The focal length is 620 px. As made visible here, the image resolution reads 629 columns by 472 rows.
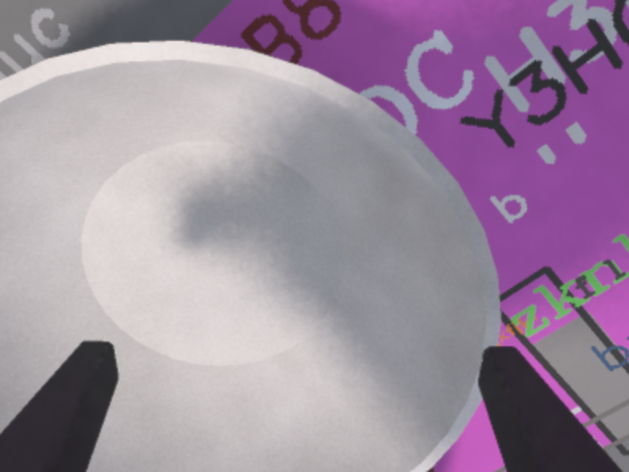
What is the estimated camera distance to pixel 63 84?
10.9cm

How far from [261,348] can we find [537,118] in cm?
9.4

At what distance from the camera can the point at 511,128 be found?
150 mm

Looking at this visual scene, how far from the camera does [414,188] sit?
0.13 meters

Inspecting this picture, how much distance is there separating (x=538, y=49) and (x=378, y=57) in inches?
1.42

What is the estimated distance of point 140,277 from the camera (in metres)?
0.16

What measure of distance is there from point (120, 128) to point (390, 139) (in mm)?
63

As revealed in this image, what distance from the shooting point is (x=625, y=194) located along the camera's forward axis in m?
0.16

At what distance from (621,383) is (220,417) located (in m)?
0.12

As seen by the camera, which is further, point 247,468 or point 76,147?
point 247,468

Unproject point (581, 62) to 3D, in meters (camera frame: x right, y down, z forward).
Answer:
(0.061, -0.040, 0.142)

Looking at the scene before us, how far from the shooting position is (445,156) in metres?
0.15

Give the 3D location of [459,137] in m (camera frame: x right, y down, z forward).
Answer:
(0.035, -0.024, 0.150)

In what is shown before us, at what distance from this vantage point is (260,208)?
0.15 meters

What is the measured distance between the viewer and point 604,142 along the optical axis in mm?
152
